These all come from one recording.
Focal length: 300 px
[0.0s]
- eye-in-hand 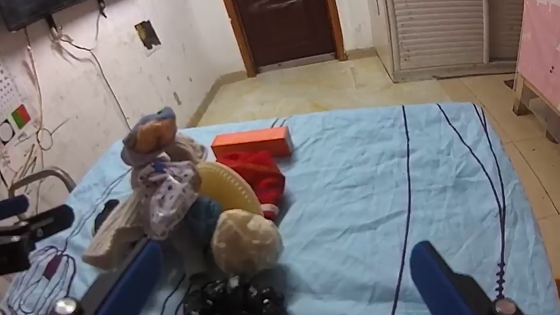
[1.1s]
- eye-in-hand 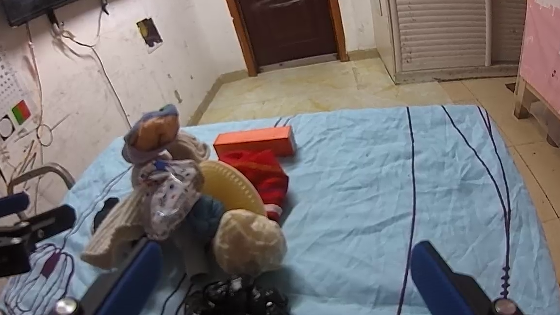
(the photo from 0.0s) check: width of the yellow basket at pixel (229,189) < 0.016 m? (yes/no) no
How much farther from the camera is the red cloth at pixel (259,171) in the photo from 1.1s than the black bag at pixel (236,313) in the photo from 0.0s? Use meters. 0.110 m
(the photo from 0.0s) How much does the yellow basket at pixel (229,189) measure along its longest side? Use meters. 0.064 m
